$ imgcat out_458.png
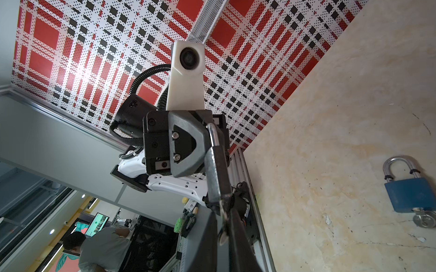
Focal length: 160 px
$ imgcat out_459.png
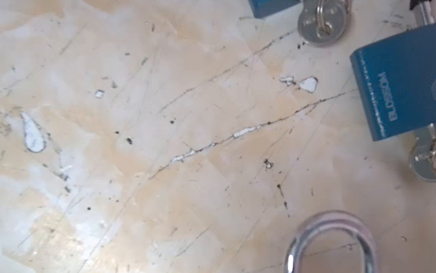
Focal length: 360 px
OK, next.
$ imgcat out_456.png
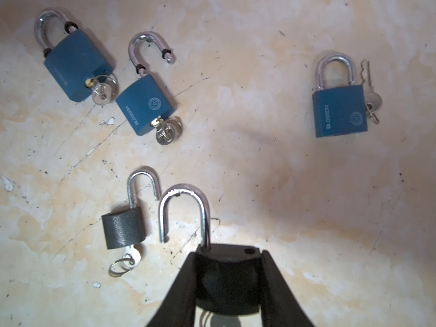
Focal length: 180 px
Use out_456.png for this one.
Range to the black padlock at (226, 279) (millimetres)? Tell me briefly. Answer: Close to 83 mm.
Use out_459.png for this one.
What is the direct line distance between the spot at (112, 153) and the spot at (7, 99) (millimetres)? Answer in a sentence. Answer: It comes to 50 mm.
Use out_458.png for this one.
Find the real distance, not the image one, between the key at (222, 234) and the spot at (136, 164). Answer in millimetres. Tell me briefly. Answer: About 379 mm apart.
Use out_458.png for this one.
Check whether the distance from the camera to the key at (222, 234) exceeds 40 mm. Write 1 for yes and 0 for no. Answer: 1
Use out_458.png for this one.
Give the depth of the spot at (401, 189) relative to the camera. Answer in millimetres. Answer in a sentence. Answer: Its depth is about 225 mm.
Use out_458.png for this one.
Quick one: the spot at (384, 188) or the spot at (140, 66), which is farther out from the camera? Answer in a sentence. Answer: The spot at (140, 66) sits farther back.
